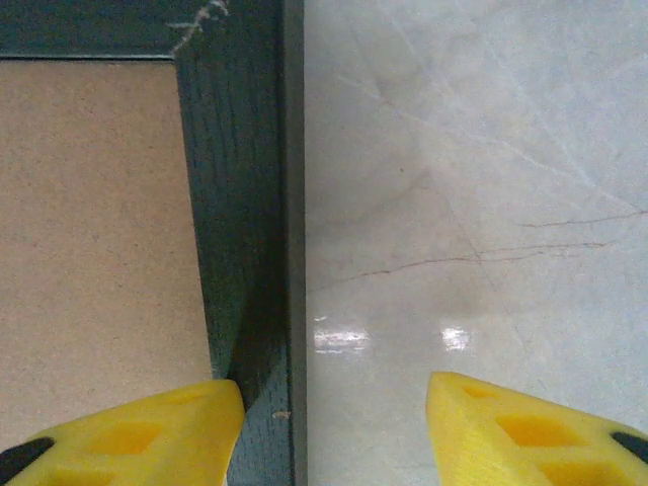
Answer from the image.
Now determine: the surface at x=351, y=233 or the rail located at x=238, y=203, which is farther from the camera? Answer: The surface at x=351, y=233 is farther.
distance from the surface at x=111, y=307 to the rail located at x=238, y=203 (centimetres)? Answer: About 6.3 centimetres.
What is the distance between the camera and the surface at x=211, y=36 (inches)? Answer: I'd say 2.7 inches.
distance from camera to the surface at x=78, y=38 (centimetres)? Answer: Around 8.1 centimetres.
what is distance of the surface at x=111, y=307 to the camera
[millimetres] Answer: It's 115 millimetres away.
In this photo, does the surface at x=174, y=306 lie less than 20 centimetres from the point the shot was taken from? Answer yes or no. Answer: Yes
